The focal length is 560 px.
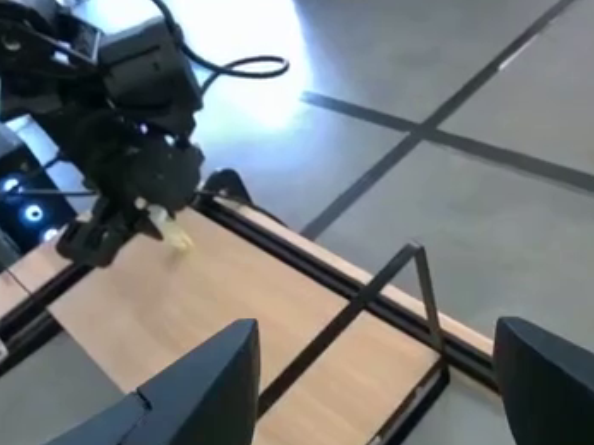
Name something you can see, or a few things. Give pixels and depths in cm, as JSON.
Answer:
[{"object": "board", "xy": [344, 389], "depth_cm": 44.8}]

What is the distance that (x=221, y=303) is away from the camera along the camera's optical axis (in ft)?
1.851

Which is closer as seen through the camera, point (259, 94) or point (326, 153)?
point (326, 153)

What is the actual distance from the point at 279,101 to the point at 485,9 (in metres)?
1.109

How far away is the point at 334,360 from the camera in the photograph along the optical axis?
472mm

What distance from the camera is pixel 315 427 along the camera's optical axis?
0.432m

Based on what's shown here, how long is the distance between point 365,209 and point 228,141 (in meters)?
0.888

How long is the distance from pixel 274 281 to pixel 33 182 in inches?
65.58

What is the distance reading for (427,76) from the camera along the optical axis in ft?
8.021

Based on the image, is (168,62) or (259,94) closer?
(168,62)

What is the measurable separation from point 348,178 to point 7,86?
1.706 meters

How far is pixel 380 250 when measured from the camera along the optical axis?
5.852 ft

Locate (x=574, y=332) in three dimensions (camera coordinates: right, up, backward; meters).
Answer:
(0.709, -0.281, -1.354)

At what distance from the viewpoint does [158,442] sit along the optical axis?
0.060 metres

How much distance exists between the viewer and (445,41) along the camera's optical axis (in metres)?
2.605

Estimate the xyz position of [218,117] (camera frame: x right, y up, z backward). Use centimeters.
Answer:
(-37.3, 50.4, -275.2)

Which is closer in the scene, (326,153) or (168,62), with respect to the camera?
(168,62)

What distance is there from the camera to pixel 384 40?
2799 millimetres
